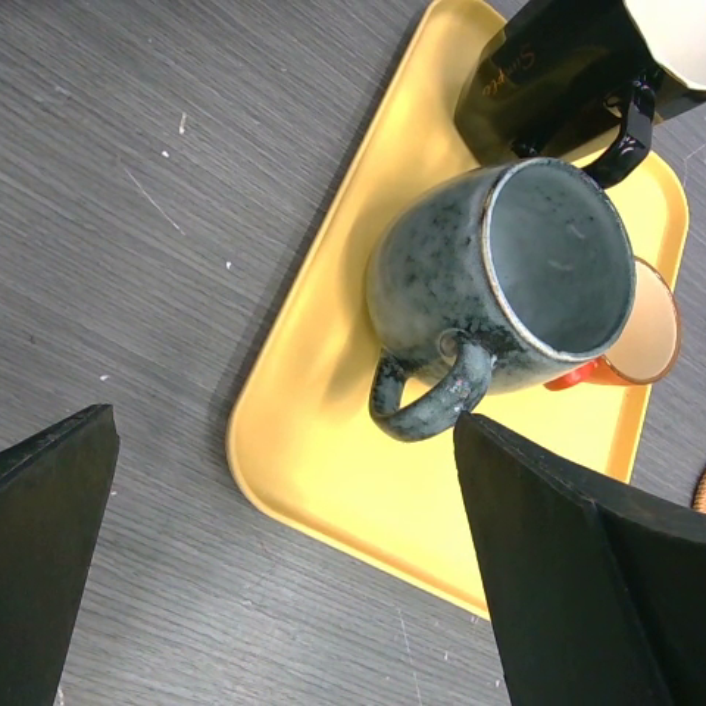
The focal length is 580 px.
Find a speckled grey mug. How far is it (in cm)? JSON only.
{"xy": [514, 239], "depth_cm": 26.9}
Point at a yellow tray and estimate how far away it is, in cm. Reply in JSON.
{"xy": [311, 459], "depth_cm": 25.5}
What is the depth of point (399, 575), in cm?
25.6
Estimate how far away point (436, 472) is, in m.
0.28
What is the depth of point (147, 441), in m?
0.23
